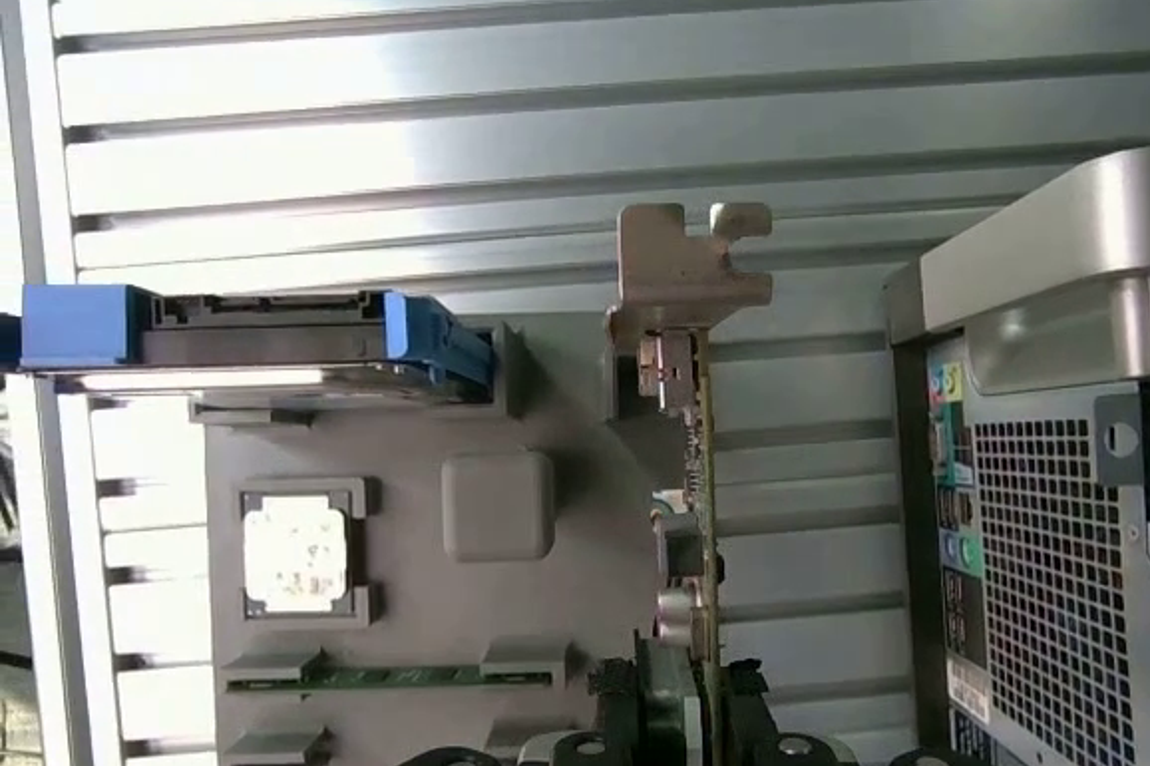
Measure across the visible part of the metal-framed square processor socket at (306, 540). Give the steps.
Physical span ~ 6.4 cm
Endpoints: (306, 478), (308, 627)
Span in pixels = sqrt((308 - 306)**2 + (627 - 478)**2) = 149 px
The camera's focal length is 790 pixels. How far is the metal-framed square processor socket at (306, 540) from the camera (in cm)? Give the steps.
Distance from the camera = focal length * physical span / span in pixels = 790 * 6.4 / 149 = 33.9 cm
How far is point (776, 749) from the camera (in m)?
0.108
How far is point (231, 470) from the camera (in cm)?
34.7
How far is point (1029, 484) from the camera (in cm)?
26.3
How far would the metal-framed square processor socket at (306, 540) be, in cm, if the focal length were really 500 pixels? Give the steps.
Distance from the camera = focal length * physical span / span in pixels = 500 * 6.4 / 149 = 21.5 cm
